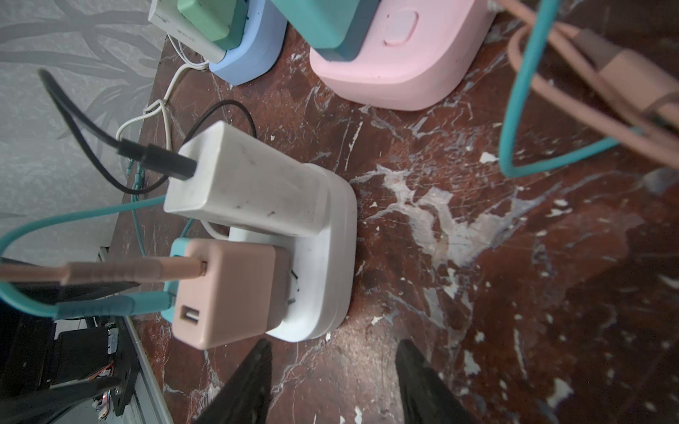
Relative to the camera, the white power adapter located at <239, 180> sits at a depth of 9 cm.
